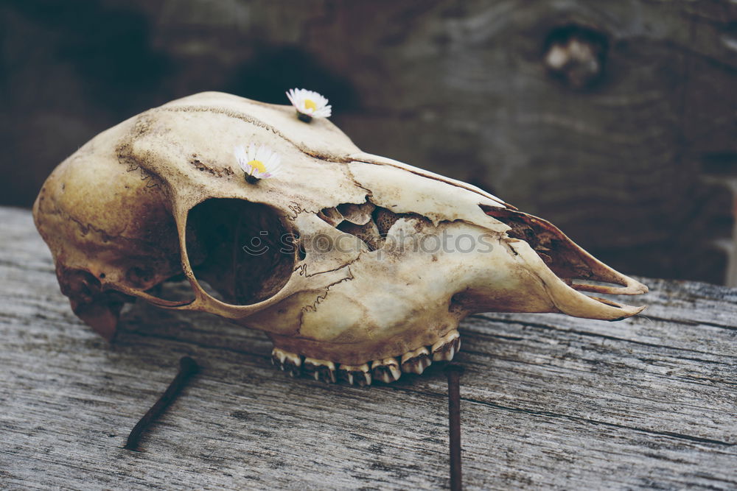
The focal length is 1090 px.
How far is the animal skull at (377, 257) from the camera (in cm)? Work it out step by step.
Opposite edges: (38, 196), (644, 308)
Real size ≈ 20.0 cm
Apparent size = sqrt((644 - 38)^2 + (308 - 196)^2) = 616 px
Distance = focal length * real size / apparent size = 1090 * 20.0 / 616 = 35.4 cm
